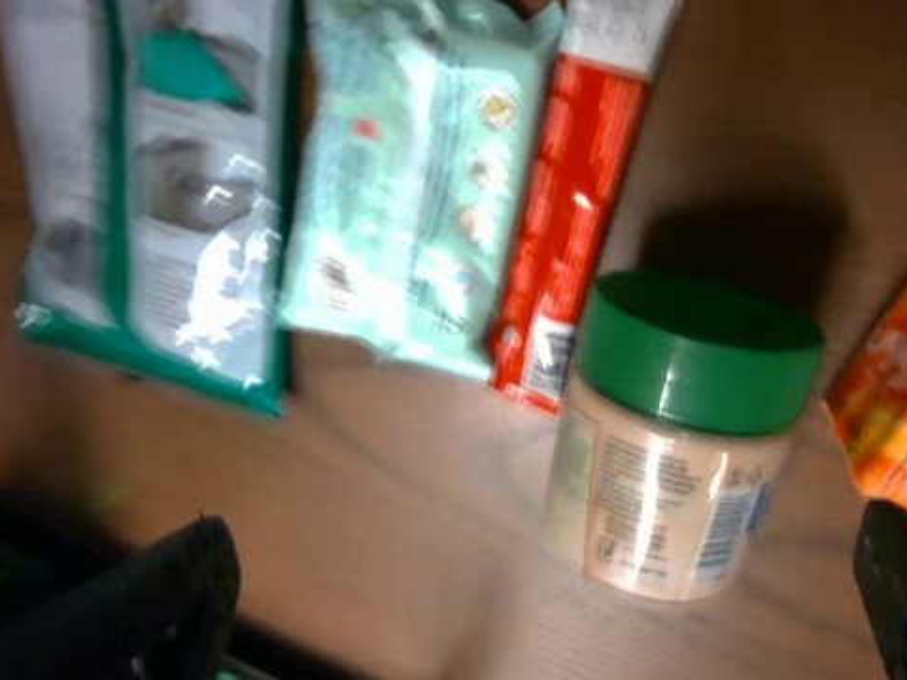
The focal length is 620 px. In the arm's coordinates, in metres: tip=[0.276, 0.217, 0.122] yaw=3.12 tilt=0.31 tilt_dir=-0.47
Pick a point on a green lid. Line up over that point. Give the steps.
Green lid: at (700, 356)
Where the gripper would land: (609, 397)
Gap right in the picture: about 0.022 m
Gap up in the picture: about 0.014 m
Picture right, in the arm's axes = (cos(yaw), sin(yaw)) = (cos(3.12), sin(3.12)) = (-1.000, 0.022)
Picture up, in the arm's axes = (-sin(yaw), cos(yaw)) = (-0.022, -1.000)
Move = gap right * picture right + gap up * picture up = 0.022 * (-1.000, 0.022) + 0.014 * (-0.022, -1.000) = (-0.022, -0.014) m
Goal = tip + move = (0.276, 0.217) + (-0.022, -0.014) = (0.254, 0.203) m
Distance to move = sqrt((-0.022)^2 + (-0.014)^2) = 0.026 m
Lined up already (within 0.02 m)? 0.026 >= 0.02, so no
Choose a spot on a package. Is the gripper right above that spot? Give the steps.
Package: at (435, 65)
Where the gripper would land: (609, 397)
Gap right in the picture: about -0.063 m
Gap up in the picture: about 0.086 m
Picture right, in the arm's axes = (cos(yaw), sin(yaw)) = (cos(3.12), sin(3.12)) = (-1.000, 0.022)
Picture up, in the arm's axes = (-sin(yaw), cos(yaw)) = (-0.022, -1.000)
Move = gap right * picture right + gap up * picture up = -0.063 * (-1.000, 0.022) + 0.086 * (-0.022, -1.000) = (0.061, -0.087) m
Goal = tip + move = (0.276, 0.217) + (0.061, -0.087) = (0.337, 0.130) m
Distance to move = sqrt(0.061^2 + (-0.087)^2) = 0.106 m
Lined up (within 0.02 m)? 0.106 >= 0.02, so no
